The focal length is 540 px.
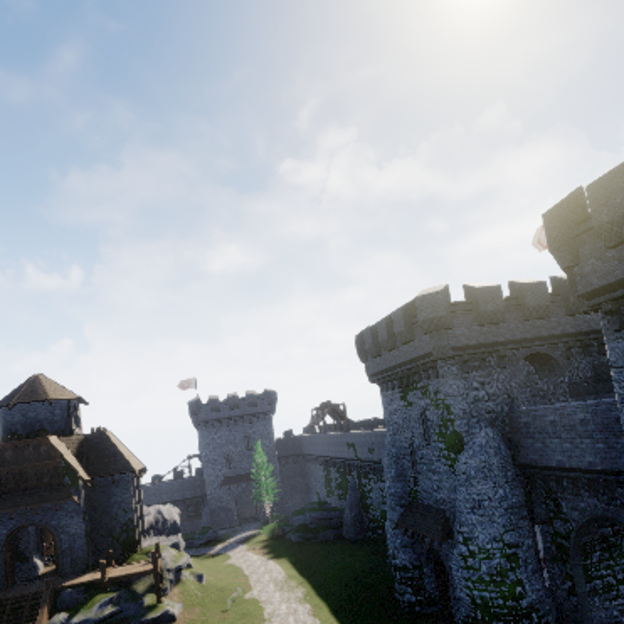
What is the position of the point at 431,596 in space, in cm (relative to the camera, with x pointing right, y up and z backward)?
(681, -1621, -2883)

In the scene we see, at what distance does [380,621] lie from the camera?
29.0m

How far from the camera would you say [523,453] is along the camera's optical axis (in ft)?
79.9

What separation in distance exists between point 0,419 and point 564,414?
37.3 metres

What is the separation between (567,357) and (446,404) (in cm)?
697

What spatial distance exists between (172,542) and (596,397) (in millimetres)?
32301

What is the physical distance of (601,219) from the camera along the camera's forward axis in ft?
46.8

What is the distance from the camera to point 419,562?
3002 centimetres

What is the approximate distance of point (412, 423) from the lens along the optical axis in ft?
97.4

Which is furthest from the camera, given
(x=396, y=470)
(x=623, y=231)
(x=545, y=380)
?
(x=396, y=470)

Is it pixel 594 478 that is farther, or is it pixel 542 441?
pixel 542 441

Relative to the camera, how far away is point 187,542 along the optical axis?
187 ft

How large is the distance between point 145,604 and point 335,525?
25.6m

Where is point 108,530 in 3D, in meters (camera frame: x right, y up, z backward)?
(-14.33, -15.63, -37.25)

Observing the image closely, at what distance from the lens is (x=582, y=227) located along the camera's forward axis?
15583mm

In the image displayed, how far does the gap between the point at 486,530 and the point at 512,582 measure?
2.36m

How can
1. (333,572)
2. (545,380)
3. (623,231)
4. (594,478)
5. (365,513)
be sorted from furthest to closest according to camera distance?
(365,513)
(333,572)
(545,380)
(594,478)
(623,231)

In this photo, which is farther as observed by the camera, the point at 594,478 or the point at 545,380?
the point at 545,380

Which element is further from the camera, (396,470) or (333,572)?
(333,572)

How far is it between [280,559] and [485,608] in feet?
91.0

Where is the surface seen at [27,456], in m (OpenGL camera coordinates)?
(-18.33, -9.55, -34.78)

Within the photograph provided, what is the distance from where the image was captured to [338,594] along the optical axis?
34040mm

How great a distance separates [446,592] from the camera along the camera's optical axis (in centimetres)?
2868
